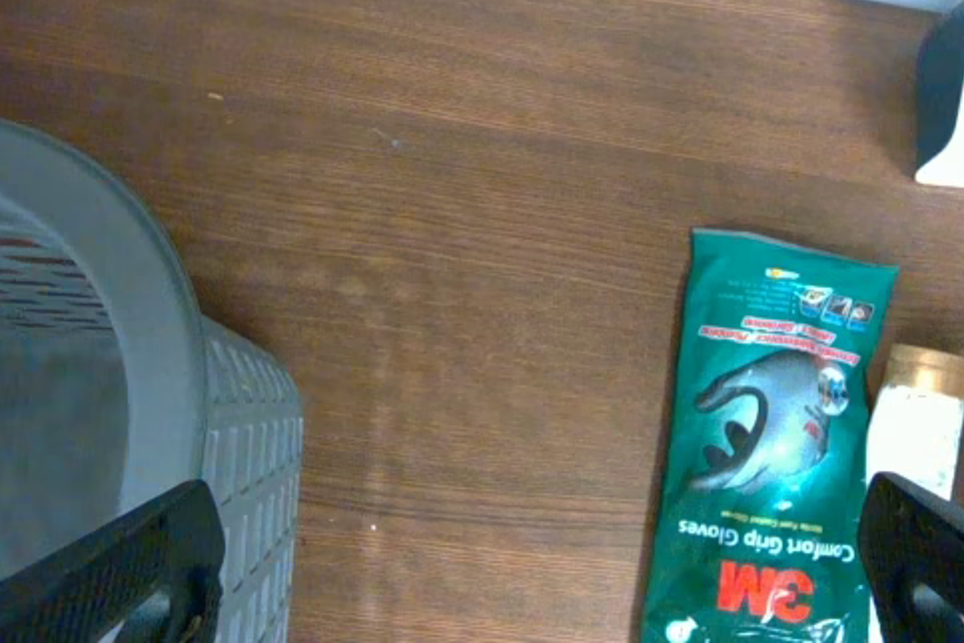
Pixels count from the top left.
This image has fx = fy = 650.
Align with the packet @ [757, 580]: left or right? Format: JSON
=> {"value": "right"}
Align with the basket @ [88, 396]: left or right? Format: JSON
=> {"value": "left"}
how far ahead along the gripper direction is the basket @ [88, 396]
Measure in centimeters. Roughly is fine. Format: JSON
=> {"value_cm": 25}
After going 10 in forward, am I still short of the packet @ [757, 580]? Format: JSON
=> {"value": false}
